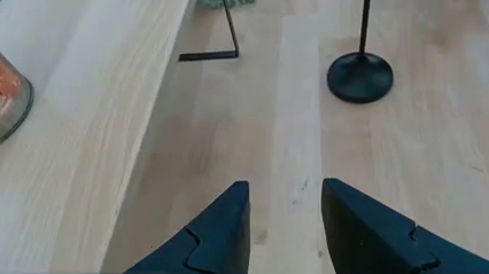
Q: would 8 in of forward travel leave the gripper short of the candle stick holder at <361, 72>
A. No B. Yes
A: B
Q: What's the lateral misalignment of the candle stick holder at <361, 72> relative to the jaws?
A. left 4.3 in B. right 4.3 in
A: B
